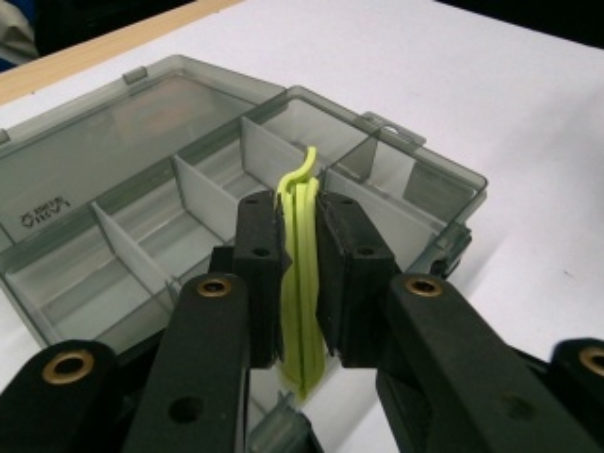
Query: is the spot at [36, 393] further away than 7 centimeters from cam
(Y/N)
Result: N.
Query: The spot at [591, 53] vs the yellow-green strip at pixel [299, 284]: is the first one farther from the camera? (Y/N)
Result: Y.
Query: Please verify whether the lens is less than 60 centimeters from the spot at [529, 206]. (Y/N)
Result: Y.
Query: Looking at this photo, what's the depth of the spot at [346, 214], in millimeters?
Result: ~94 millimeters.
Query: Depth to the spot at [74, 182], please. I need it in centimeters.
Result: ~24.7 centimeters.
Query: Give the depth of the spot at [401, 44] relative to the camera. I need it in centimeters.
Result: ~39.0 centimeters.
